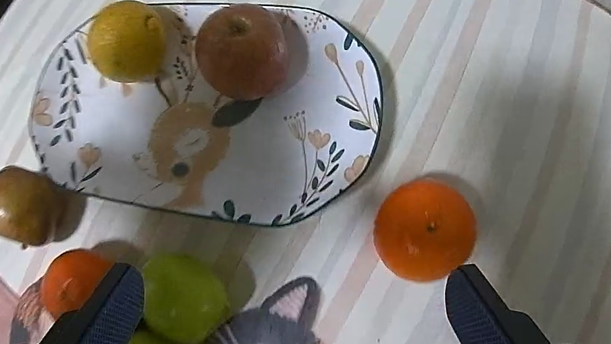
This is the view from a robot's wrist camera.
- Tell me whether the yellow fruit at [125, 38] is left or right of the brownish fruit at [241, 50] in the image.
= left
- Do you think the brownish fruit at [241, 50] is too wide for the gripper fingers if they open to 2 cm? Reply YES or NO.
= YES.
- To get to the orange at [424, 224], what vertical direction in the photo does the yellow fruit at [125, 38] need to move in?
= down
